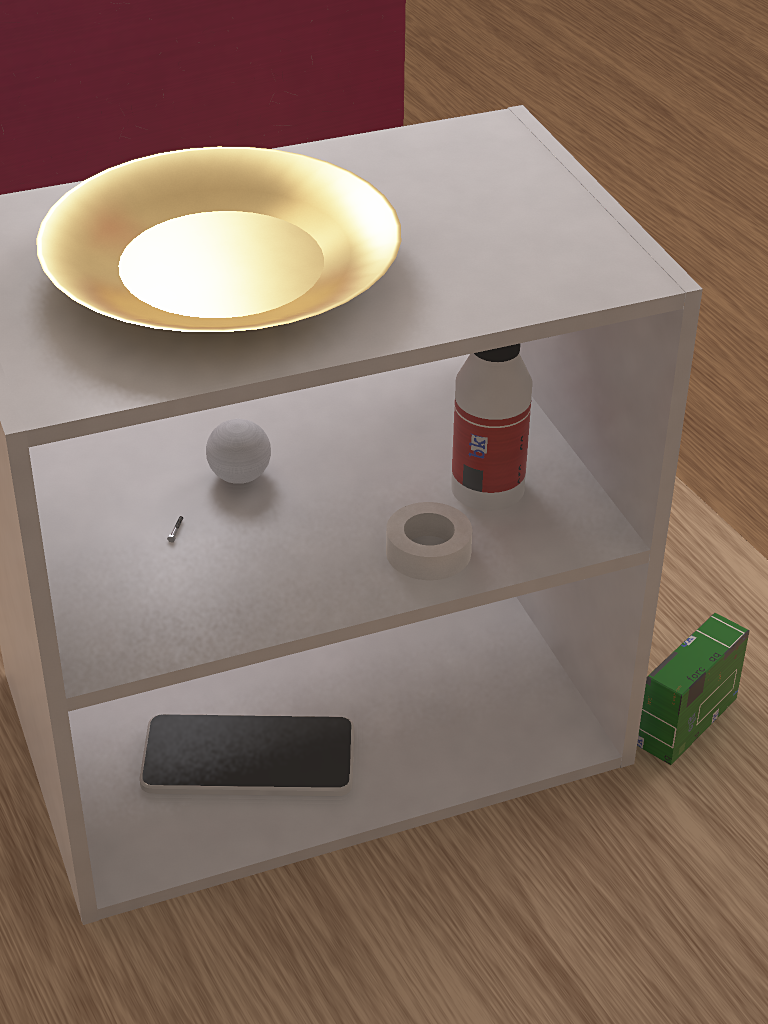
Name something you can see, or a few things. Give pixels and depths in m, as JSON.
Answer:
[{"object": "box", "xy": [692, 688], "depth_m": 1.210}, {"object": "bottle", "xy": [491, 429], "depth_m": 1.103}]

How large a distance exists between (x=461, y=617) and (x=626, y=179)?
6.774 feet

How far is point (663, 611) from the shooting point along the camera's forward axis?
1370 mm

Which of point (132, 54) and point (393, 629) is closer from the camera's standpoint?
point (393, 629)

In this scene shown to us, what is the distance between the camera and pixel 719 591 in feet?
4.558

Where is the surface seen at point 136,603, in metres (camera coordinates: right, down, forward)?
(-0.151, 0.056, 1.073)

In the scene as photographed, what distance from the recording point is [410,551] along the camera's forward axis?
1.083m

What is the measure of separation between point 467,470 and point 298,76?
69.7 centimetres

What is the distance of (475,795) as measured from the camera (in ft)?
3.963

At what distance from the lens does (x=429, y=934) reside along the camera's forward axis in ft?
3.707

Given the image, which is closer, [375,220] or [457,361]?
[375,220]

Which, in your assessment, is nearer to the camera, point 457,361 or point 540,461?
point 540,461

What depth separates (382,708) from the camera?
1.271 m

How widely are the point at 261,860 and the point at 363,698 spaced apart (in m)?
0.164

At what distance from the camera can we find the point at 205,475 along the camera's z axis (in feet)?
3.843

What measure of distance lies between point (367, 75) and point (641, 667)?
787mm

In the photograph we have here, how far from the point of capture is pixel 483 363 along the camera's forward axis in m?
1.087

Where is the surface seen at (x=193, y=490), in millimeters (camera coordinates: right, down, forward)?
(-126, -14, 1159)
